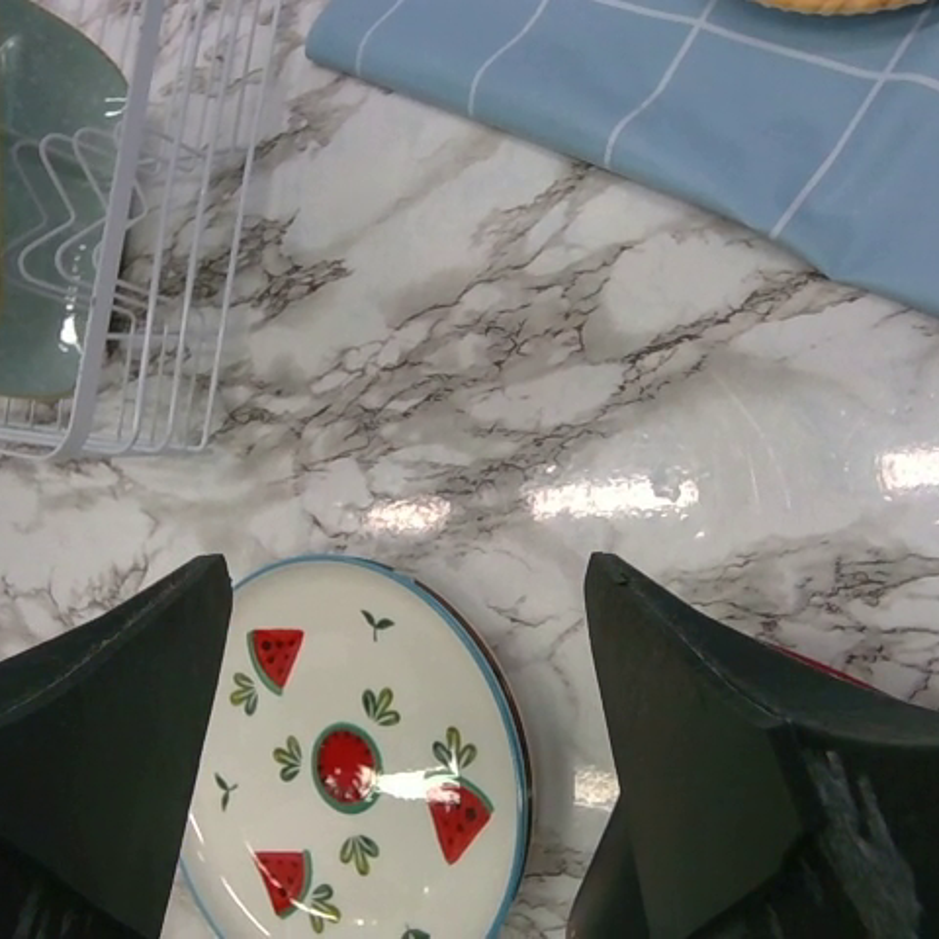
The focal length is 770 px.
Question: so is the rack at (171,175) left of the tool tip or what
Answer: Yes

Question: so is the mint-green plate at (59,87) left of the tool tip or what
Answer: Yes

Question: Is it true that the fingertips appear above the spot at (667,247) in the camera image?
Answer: No

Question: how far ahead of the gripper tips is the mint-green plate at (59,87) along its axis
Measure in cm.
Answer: Approx. 35.9 centimetres

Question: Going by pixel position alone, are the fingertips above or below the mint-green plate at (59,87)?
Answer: Below

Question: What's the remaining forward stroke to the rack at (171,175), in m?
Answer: Approx. 0.374 metres

